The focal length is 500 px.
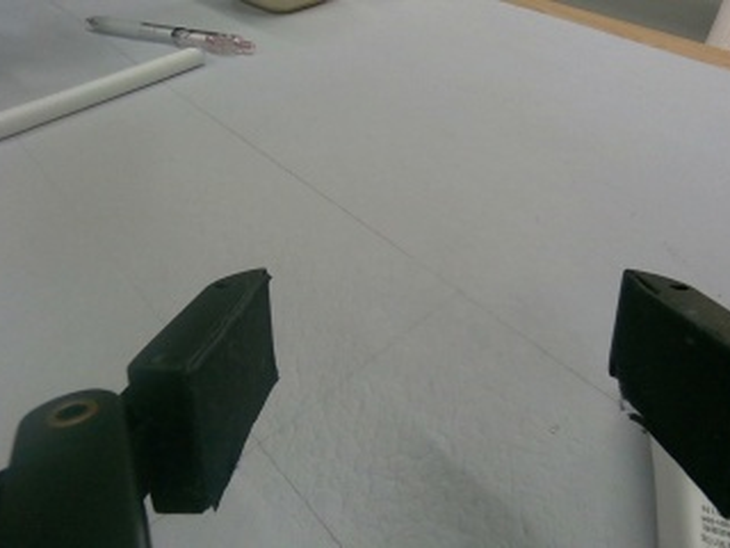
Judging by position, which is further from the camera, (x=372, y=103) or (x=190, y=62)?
(x=190, y=62)

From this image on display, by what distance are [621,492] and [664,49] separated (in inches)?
15.96

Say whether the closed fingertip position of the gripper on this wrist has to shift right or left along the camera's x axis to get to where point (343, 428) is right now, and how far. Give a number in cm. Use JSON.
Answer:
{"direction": "left", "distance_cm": 2.3}

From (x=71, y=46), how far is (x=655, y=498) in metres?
0.448

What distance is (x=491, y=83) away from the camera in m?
0.319

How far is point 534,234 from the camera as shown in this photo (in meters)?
0.215

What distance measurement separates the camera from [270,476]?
0.479ft

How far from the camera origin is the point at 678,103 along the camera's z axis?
0.967ft

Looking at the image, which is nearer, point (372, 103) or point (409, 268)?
point (409, 268)

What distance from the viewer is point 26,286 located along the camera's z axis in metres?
0.205

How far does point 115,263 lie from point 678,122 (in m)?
0.308

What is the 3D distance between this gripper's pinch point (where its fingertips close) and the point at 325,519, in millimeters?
71

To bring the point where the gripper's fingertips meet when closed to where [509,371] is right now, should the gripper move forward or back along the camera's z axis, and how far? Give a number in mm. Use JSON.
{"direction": "forward", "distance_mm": 55}

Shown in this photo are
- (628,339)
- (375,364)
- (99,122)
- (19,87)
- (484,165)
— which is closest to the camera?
(628,339)

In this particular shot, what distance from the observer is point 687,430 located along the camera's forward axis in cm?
7.4

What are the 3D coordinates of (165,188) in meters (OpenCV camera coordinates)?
(-0.097, -0.042, 0.249)

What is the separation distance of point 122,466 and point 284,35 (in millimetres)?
391

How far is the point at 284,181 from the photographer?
249 millimetres

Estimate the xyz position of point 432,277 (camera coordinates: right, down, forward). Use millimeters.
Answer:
(27, 1, 199)

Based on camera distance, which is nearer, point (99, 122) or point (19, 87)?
point (99, 122)

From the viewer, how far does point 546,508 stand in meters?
0.135

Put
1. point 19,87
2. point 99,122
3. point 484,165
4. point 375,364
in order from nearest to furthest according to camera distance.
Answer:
point 375,364 → point 484,165 → point 99,122 → point 19,87

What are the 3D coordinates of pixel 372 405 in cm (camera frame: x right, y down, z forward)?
(0.3, 4.2, 16.1)

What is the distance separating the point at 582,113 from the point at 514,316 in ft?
0.563

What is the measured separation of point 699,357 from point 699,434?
0.47 inches

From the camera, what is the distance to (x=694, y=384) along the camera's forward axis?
0.072 metres

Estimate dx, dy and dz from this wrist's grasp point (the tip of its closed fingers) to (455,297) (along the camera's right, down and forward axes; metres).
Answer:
(0.019, 0.003, 0.079)
